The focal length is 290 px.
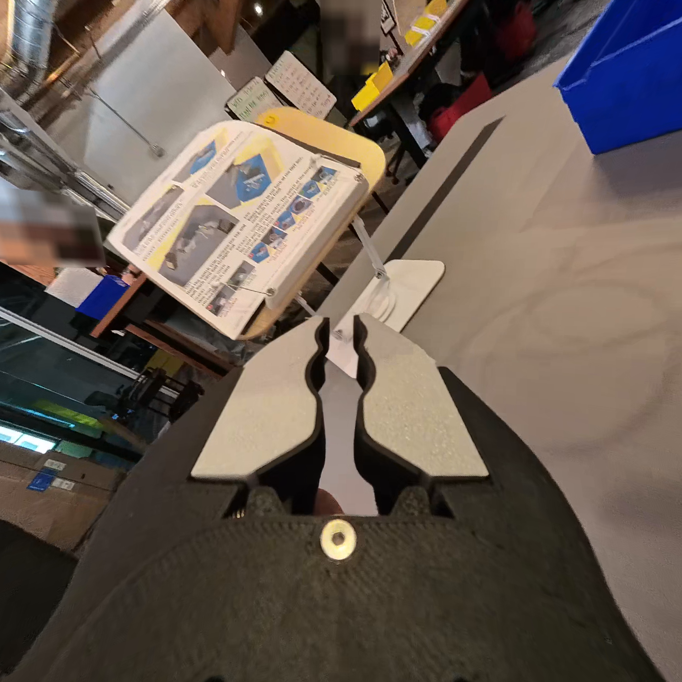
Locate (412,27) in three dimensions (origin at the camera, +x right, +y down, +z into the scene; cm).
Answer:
(49.6, -218.1, 199.3)

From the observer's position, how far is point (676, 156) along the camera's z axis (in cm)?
27.7

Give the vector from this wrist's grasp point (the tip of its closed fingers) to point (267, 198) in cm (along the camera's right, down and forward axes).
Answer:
(-10.6, -19.3, 26.6)

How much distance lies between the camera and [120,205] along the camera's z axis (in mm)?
3465

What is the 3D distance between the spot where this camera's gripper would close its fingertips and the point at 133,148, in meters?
4.905

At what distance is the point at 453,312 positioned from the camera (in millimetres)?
368

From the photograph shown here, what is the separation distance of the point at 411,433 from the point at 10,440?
15.812ft

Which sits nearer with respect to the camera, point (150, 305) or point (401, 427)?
point (401, 427)

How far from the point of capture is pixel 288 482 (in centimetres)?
6.9

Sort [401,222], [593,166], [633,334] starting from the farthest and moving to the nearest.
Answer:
[401,222]
[593,166]
[633,334]

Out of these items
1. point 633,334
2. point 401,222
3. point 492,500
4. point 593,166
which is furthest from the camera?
point 401,222

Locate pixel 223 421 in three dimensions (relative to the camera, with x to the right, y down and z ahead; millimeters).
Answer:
(-31, 21, 75)

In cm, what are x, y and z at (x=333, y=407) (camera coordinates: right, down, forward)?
(-1.2, 10.0, 43.1)

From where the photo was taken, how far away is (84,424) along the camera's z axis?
4331 mm

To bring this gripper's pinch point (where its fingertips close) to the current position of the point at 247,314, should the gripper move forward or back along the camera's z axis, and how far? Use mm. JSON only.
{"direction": "forward", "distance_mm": 218}

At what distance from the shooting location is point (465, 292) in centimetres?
37.3

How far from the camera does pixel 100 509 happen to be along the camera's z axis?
285.9 centimetres

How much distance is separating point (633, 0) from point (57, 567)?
1499 mm

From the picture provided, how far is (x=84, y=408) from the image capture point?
4.331m

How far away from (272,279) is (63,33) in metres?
4.393

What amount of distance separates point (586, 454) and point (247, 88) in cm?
173.6

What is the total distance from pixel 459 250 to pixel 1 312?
4341 millimetres

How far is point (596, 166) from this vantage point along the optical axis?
0.340 meters

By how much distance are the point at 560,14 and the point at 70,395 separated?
6917mm

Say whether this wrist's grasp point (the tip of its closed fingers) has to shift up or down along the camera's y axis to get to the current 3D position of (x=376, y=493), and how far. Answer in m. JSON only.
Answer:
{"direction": "down", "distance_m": 0.166}

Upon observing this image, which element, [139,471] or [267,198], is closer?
[139,471]
